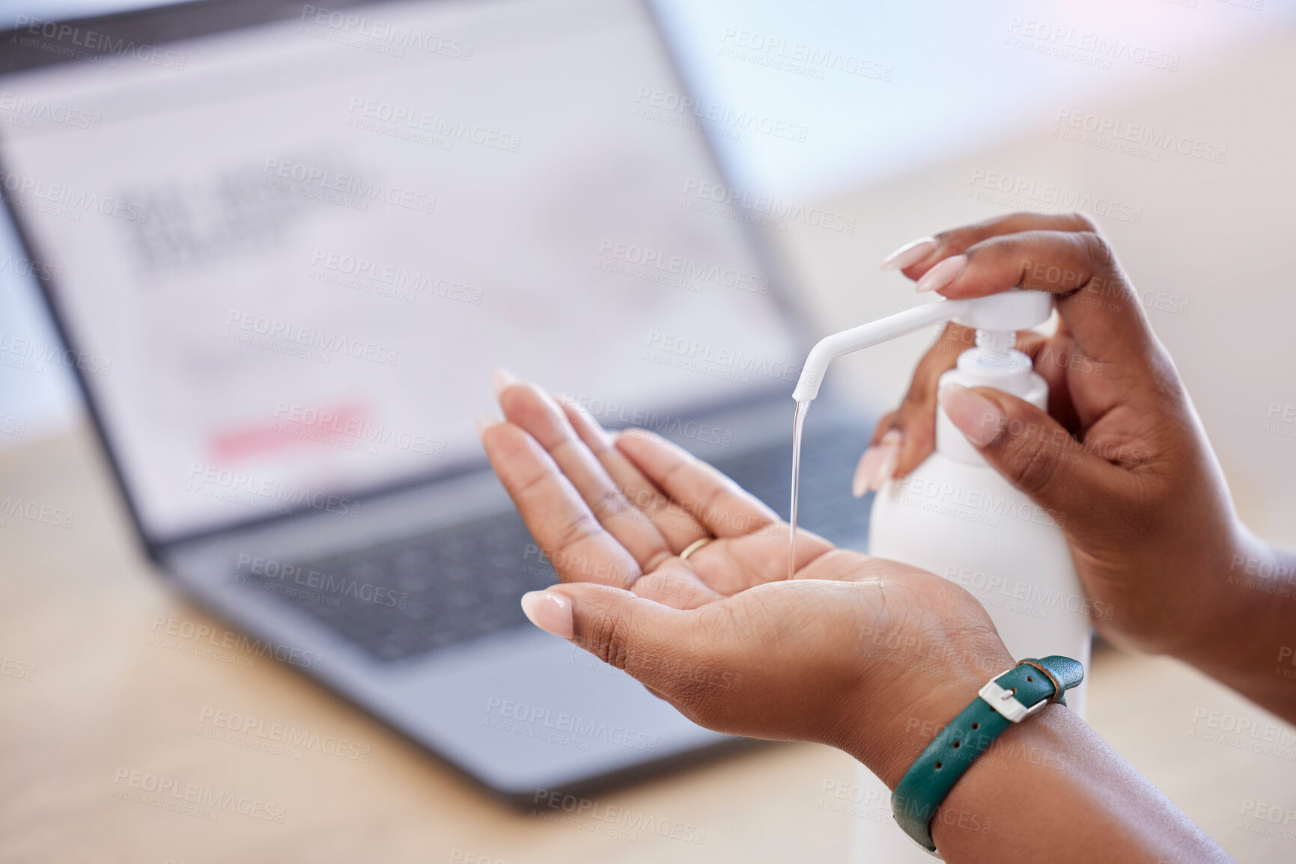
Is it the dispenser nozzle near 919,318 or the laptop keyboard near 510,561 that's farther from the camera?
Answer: laptop keyboard
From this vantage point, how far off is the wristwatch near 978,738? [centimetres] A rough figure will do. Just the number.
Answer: 33
